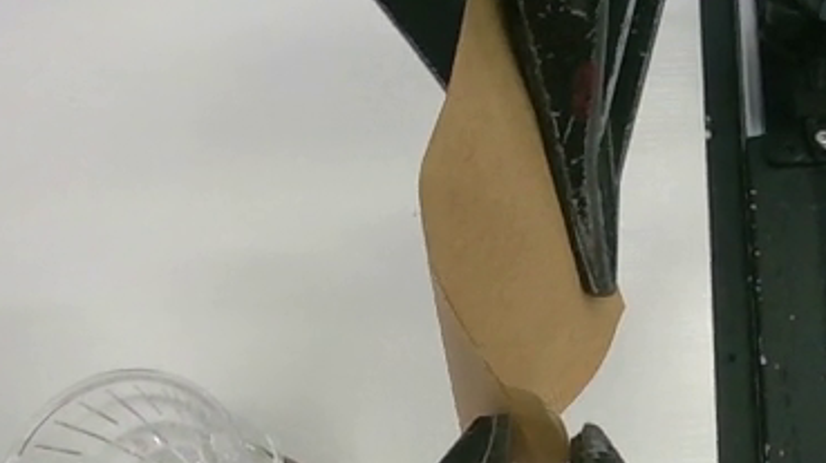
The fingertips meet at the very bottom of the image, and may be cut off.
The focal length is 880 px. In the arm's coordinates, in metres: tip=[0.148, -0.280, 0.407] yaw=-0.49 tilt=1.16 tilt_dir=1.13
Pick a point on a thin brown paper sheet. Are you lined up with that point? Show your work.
Thin brown paper sheet: pixel (524, 334)
Spot straight below the gripper: (538, 453)
Error right in the picture ≈ -0.003 m
Error up in the picture ≈ 0.025 m
Picture right, in the arm's axes = (cos(yaw), sin(yaw)) = (cos(-0.49), sin(-0.49)) = (0.882, -0.471)
Picture up, in the arm's axes = (-sin(yaw), cos(yaw)) = (0.471, 0.882)
Move = error right · picture right + error up · picture up = -0.003 · (0.882, -0.471) + 0.025 · (0.471, 0.882) = (0.009, 0.023) m
Goal = tip + move = (0.148, -0.280) + (0.009, 0.023) = (0.157, -0.257) m
Distance to move = √(0.009² + 0.023²) = 0.025 m
Lined up (within 0.02 m)? 0.025 ≥ 0.02, so no
